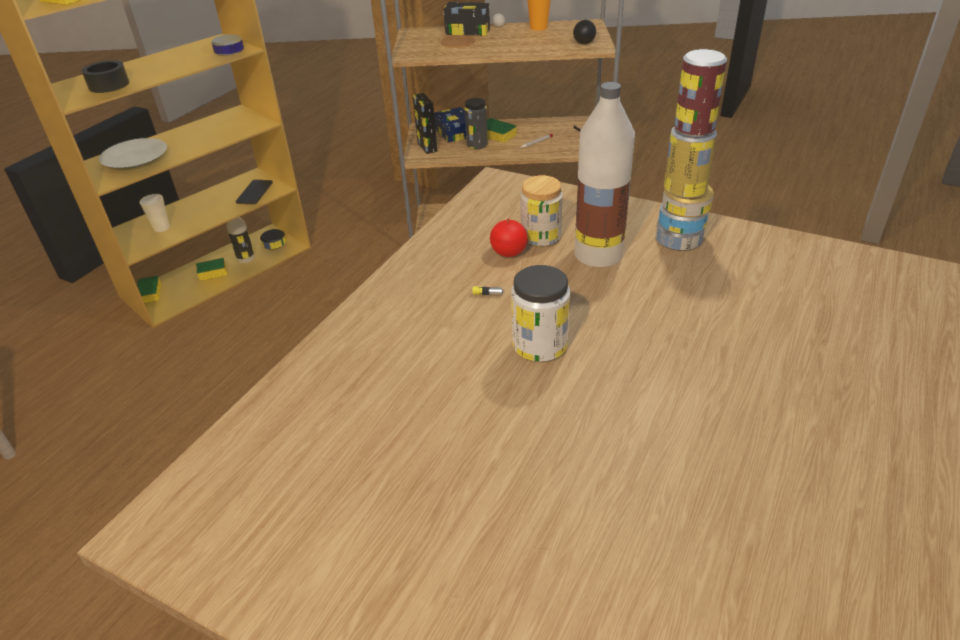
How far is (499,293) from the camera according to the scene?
4.015 ft

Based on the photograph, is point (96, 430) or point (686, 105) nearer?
point (686, 105)

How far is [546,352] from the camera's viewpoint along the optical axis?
1081 mm

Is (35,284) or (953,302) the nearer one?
(953,302)

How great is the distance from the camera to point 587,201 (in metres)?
1.215

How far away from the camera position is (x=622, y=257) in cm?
130.4

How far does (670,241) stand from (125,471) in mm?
1392

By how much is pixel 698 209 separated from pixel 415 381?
0.579 m

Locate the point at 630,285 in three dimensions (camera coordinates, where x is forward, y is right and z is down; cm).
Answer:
(123.9, 25.7, -5.9)

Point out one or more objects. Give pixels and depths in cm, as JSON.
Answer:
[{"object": "jar", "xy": [542, 210], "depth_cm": 128.8}]

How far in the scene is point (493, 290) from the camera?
122.4cm

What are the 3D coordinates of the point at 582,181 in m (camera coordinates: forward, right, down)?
(1.205, 0.170, -0.230)

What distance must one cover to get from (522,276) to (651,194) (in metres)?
1.783

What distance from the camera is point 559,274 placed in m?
1.056

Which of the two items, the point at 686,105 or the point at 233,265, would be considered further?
the point at 233,265

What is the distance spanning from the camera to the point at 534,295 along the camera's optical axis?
102.1 centimetres

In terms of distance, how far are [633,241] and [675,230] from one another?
0.086m

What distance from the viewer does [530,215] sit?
1.302 m
